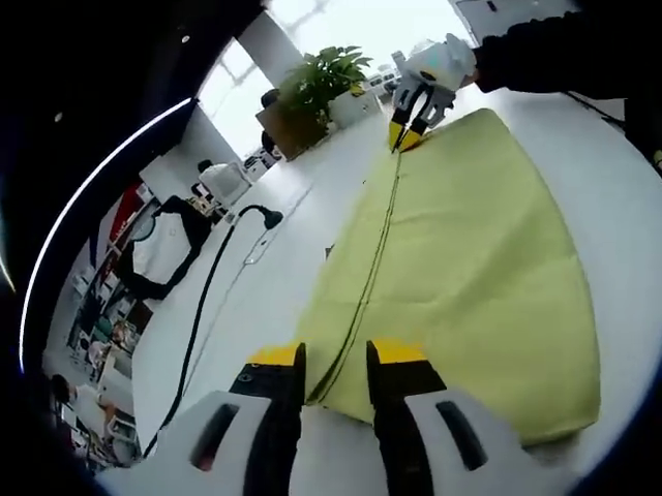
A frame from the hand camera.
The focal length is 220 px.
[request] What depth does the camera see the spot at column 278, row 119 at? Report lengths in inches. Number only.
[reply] 29.1
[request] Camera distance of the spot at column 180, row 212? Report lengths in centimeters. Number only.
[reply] 75.5
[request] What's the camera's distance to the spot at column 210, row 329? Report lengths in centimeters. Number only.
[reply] 24.5
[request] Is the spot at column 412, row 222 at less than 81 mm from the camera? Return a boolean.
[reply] False
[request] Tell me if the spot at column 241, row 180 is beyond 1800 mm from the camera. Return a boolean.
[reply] True
